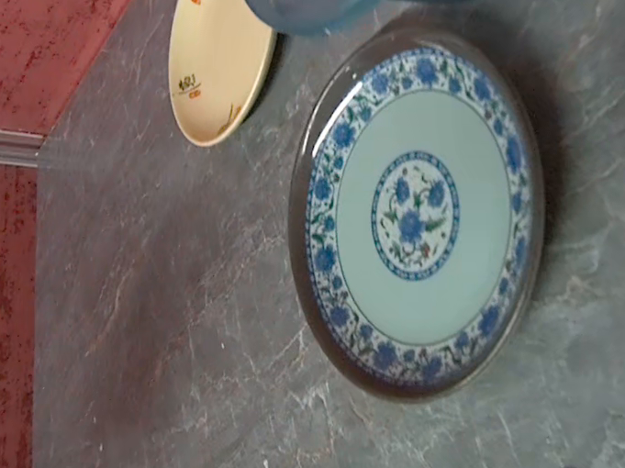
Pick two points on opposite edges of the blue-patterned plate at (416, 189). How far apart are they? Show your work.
Actual size ≈ 14.8 cm
Opposite edges: (416, 27), (416, 396)
Size in the image = 396 − 27 = 369 px
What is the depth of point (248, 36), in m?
0.423
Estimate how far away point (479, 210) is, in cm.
24.8
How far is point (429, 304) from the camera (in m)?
0.265
